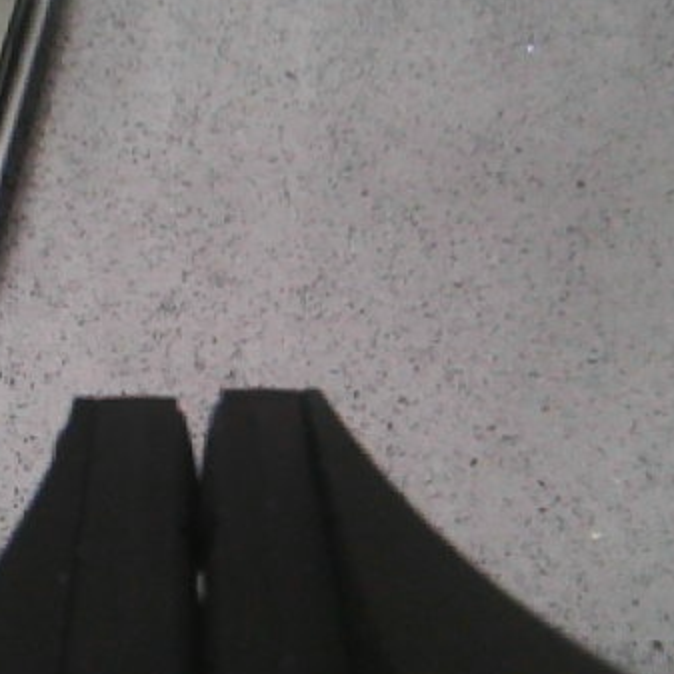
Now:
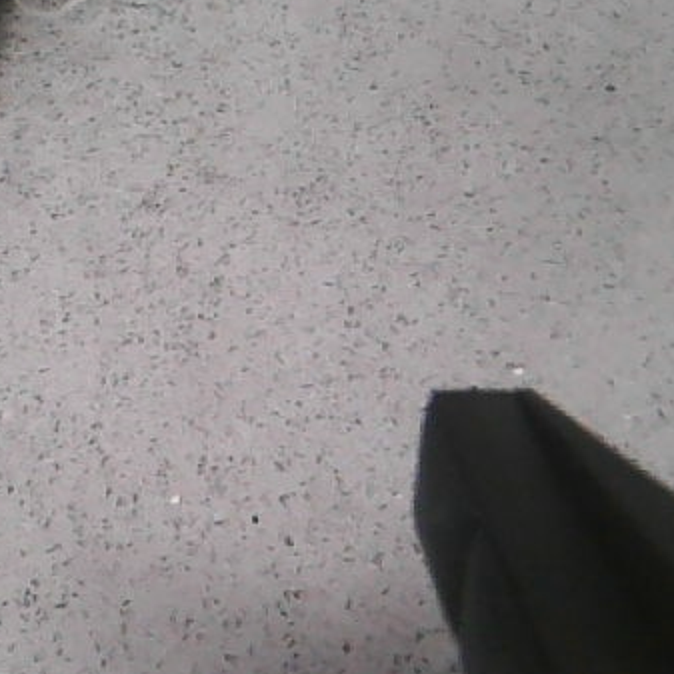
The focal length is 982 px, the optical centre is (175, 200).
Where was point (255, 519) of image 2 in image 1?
hidden
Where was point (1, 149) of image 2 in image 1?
[31, 265]
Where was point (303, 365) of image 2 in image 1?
hidden
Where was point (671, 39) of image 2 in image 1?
[632, 137]
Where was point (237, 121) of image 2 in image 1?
[243, 229]
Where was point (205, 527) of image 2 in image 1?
hidden
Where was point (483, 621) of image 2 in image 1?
on the gripper
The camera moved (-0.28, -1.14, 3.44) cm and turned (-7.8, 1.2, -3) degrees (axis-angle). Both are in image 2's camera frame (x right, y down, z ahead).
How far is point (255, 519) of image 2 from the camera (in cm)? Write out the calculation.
Match in image 1: hidden, so can't triangulate
Estimated depth: about 26.6 cm
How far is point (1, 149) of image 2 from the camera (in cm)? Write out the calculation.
Match in image 1: (31, 265)
Lens distortion: small
Corrected for the turn = (31, 265) rotated by (7.8, -1.2, 3) degrees = (10, 123)
Shift in y = 123 - 149 = -26 px
Pixels from centre = 123 - 200 = -77 px
Depth = (focal length * move down - pixels from centre * move ahead) / shift = (982 * (-1.14) - (-77) * 3.44) / (-26) = (-1119.48 - (-264.88)) / (-26) = -854.6 / (-26) = 32.9 cm
